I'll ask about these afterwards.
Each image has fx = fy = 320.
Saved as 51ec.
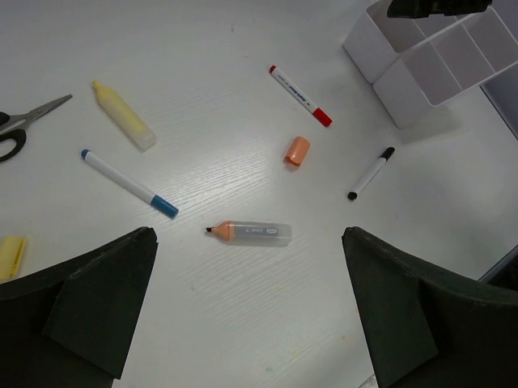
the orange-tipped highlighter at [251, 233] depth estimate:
368 mm
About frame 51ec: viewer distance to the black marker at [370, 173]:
459 mm
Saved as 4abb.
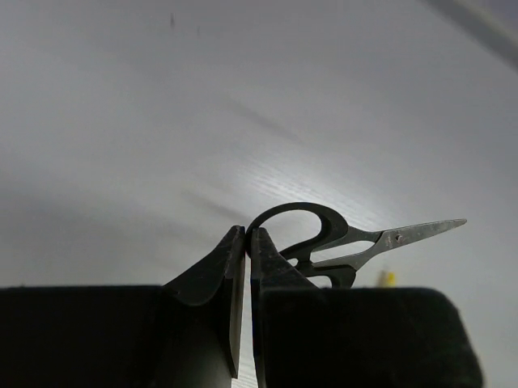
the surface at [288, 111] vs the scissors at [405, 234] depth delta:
79 mm
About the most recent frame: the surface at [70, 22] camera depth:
205 mm
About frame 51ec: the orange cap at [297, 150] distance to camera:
424 mm
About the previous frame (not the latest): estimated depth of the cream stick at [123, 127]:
367 mm
